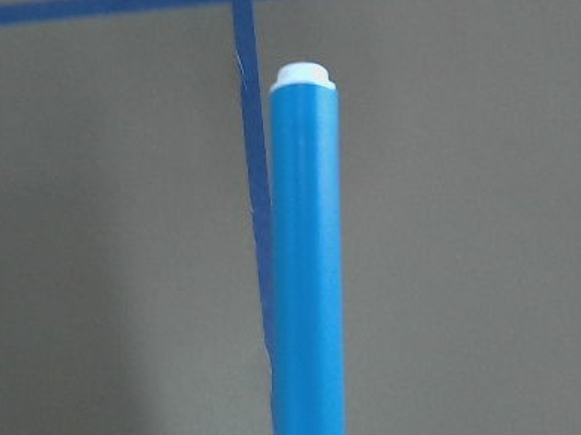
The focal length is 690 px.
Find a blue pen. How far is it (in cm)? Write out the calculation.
Location: (308, 288)
Edge pixels: (276, 332), (341, 330)
Apparent size = sqrt((341 - 276)^2 + (332 - 330)^2) = 65 px
True size ≈ 1.3 cm
Depth = focal length * true size / apparent size = 690 * 1.3 / 65 = 13.8 cm
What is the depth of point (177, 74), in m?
0.337
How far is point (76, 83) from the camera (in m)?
0.336
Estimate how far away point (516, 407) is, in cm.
35.7
